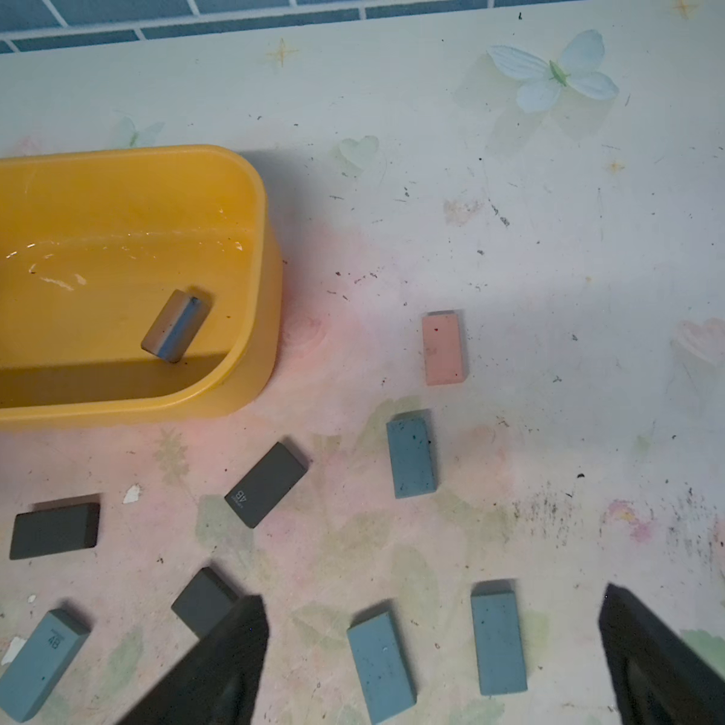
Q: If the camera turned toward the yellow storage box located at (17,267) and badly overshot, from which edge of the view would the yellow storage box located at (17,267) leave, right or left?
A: right
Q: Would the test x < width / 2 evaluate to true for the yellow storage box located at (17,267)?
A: yes
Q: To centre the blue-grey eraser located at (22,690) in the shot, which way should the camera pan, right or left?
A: left
